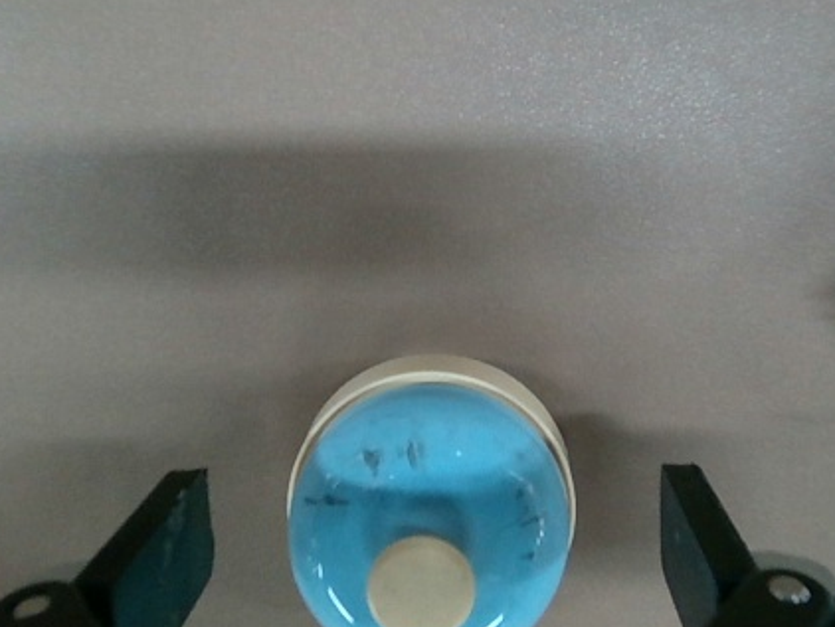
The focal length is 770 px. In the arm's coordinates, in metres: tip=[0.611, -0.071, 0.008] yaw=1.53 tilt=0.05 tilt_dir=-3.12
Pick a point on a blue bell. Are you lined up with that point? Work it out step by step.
Blue bell: pixel (428, 513)
Going straight down, the gripper lands at: (435, 481)
Offset right in the image ≈ 0.001 m
Offset up in the image ≈ 0.004 m
Image right, in the arm's axes = (cos(yaw), sin(yaw)) = (cos(1.53), sin(1.53)) = (0.041, 0.999)
Image up, in the arm's axes = (-sin(yaw), cos(yaw)) = (-0.999, 0.041)
Move = offset right × image right + offset up × image up = 0.001 × (0.041, 0.999) + 0.004 × (-0.999, 0.041) = (-0.004, 0.001) m
Target = tip + move = (0.611, -0.071) + (-0.004, 0.001) = (0.607, -0.070) m
Length of the move = √((-0.004)² + 0.001²) = 0.004 m
Lined up (within 0.02 m)? 0.004 < 0.02, so yes
